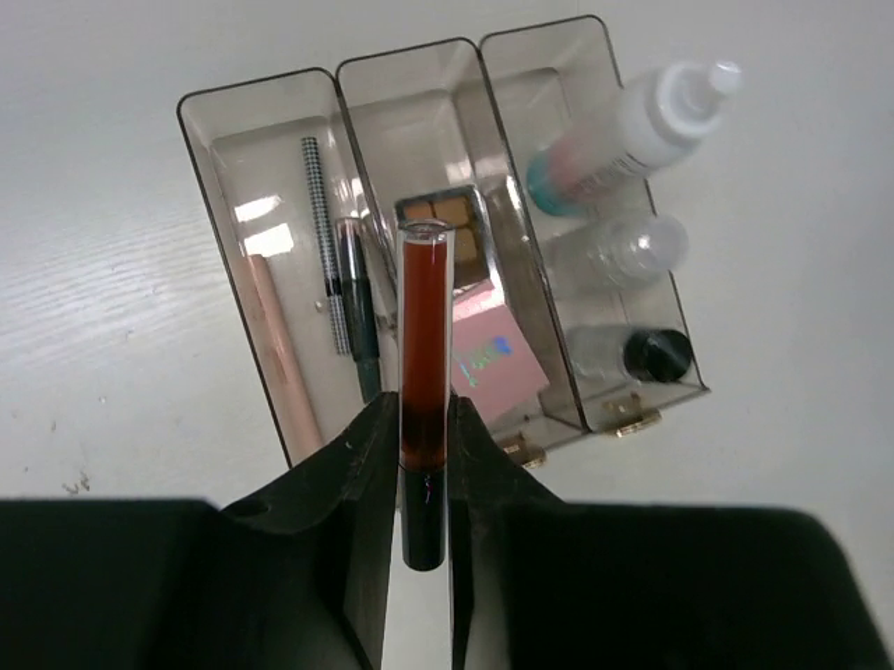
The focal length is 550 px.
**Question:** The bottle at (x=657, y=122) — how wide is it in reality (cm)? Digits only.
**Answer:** 3.7

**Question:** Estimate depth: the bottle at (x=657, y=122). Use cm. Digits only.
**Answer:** 23.1

